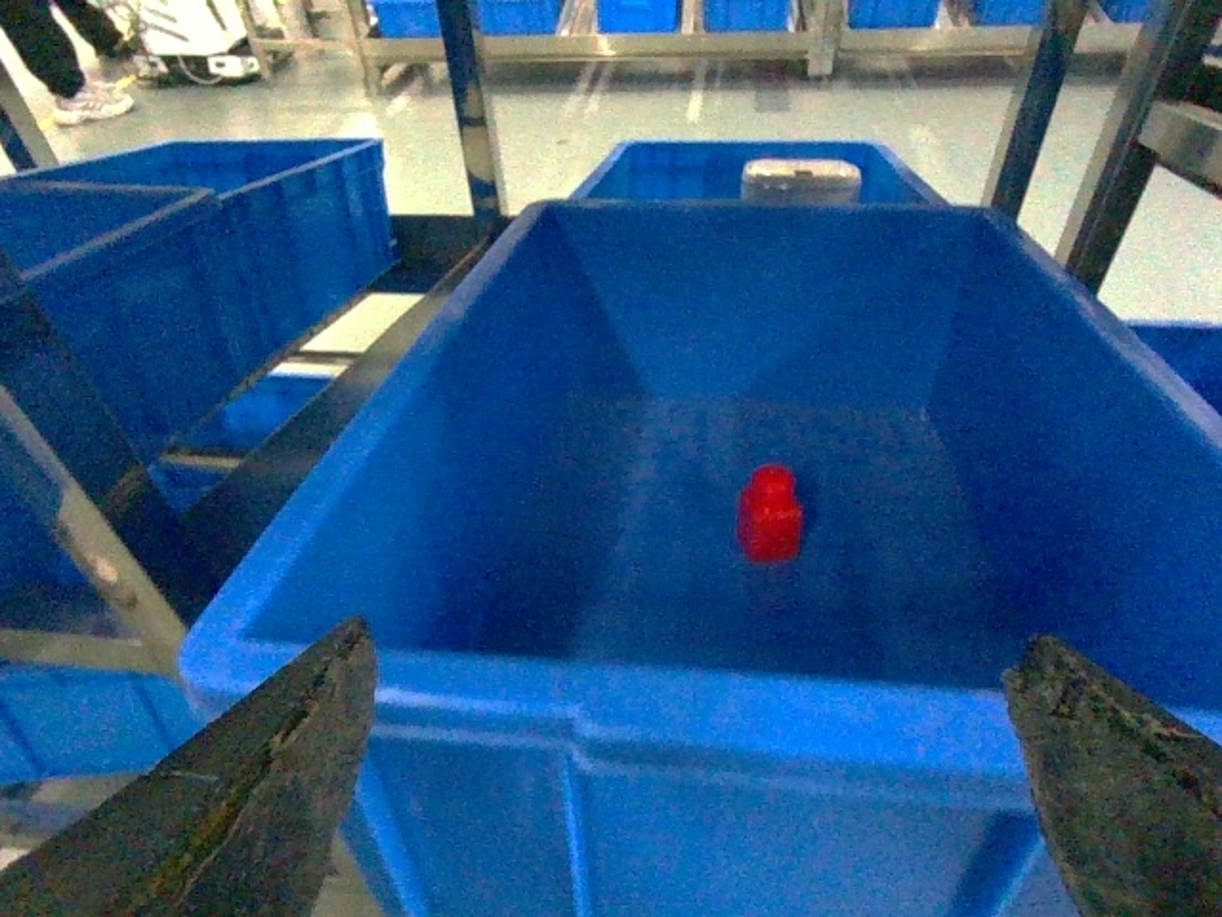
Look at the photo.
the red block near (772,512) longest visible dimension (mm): 64
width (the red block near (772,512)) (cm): 3.9
